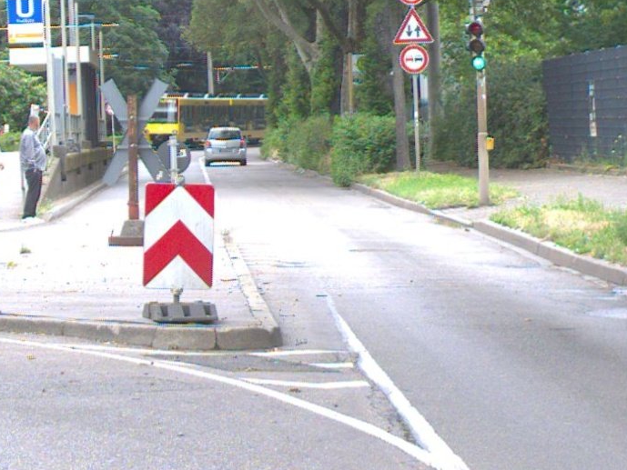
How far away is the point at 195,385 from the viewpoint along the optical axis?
18.3m

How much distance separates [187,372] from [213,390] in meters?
1.31

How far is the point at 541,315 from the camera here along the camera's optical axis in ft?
84.2

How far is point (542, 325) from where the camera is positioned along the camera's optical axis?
2414 centimetres

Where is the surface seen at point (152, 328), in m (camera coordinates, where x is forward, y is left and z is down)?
(21.90, 1.13, 0.65)

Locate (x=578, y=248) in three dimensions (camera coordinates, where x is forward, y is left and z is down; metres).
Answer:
(35.80, -3.02, 0.16)

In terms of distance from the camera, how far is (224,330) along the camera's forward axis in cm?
2129

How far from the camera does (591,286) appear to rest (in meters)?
30.0

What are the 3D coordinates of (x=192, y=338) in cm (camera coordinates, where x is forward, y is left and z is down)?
(2163, 84, 71)

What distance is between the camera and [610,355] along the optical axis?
70.2 feet

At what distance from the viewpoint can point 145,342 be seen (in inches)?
856

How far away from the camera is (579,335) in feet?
76.7

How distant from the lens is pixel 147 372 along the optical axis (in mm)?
19224

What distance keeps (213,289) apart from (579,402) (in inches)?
200
